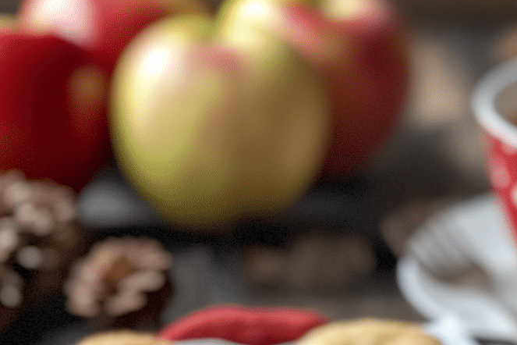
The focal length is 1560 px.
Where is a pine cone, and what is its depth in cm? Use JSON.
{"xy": [121, 282], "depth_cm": 58.8}
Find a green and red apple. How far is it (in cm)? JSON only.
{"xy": [217, 121], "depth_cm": 62.6}
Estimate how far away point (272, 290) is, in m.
0.622
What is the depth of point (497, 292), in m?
0.597
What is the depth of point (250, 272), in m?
0.634
